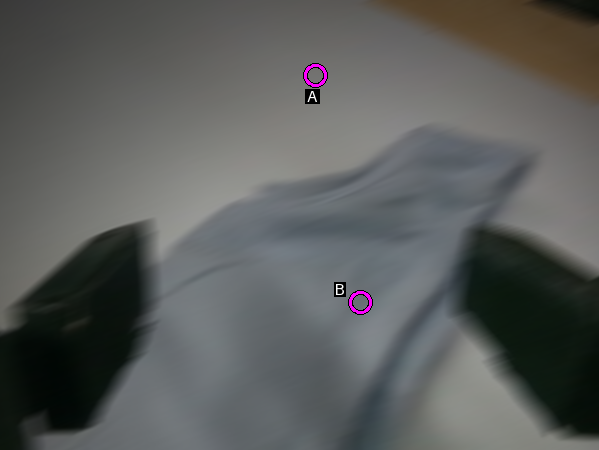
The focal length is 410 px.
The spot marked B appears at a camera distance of 7.3 inches.
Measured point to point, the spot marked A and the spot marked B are 6.6 inches apart.
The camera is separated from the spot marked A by 11.1 inches.
